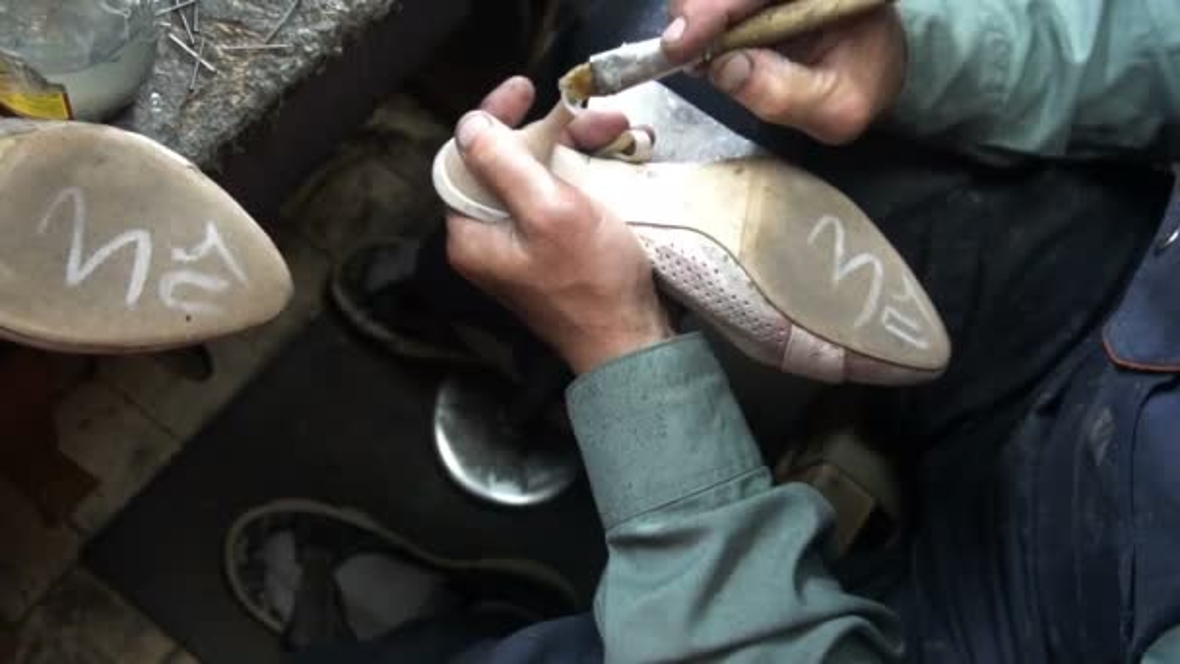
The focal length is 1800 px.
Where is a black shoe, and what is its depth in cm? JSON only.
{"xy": [369, 577], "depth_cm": 129.2}
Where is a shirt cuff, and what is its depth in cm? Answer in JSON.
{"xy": [658, 428], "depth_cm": 91.6}
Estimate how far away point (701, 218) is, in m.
0.960
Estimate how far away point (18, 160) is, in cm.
84.4
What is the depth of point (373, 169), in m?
1.435
